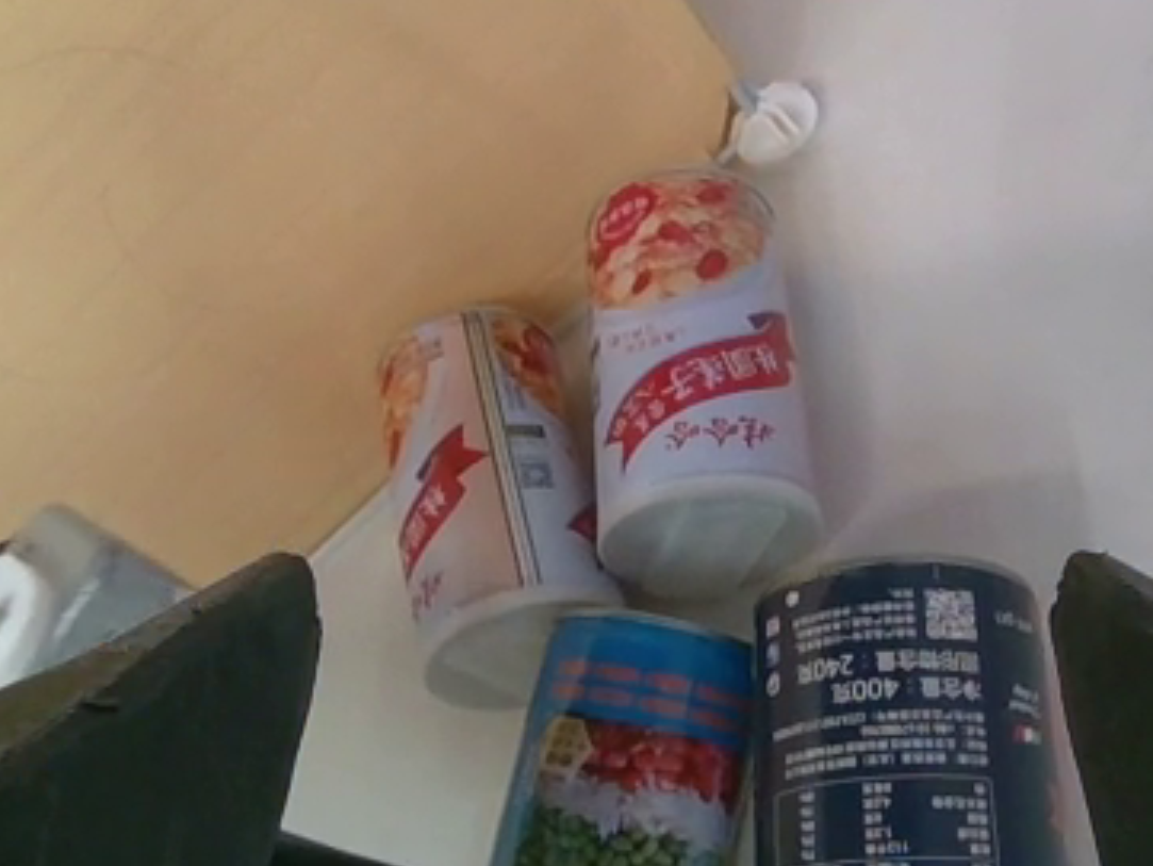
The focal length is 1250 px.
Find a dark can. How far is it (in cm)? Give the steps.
Position in the image: (911, 806)
Edges: (755, 813), (1055, 813)
Size in pixels = 1055 − 755 = 300 px
Real size ≈ 6.7 cm
Distance from the camera = focal length × real size ÷ size in pixels = 1250 × 6.7 ÷ 300 = 27.9 cm
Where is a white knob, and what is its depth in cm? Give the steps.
Position in the image: (774, 119)
Edges: (759, 168), (782, 82)
Size in pixels = √((782 − 759)² + (168 − 82)²) = 89 px
Real size ≈ 3.3 cm
Distance from the camera = focal length × real size ÷ size in pixels = 1250 × 3.3 ÷ 89 = 46.3 cm
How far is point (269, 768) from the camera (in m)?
0.13
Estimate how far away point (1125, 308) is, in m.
0.37
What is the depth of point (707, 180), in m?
0.40
